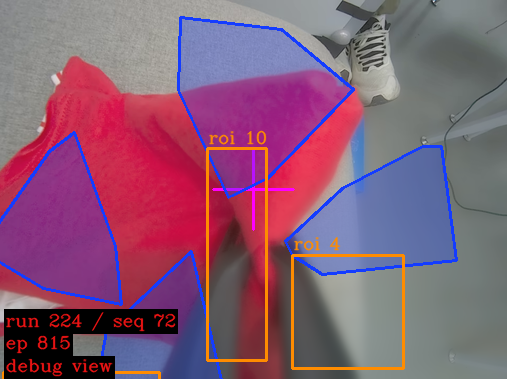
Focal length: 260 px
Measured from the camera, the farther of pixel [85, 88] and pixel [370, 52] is pixel [370, 52].
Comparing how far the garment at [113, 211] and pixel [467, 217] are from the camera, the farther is pixel [467, 217].
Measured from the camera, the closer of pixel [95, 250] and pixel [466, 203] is pixel [95, 250].
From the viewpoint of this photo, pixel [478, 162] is 1.053 metres away.
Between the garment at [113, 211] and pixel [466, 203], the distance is 1.213 metres.
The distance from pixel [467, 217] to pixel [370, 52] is 0.746 metres.
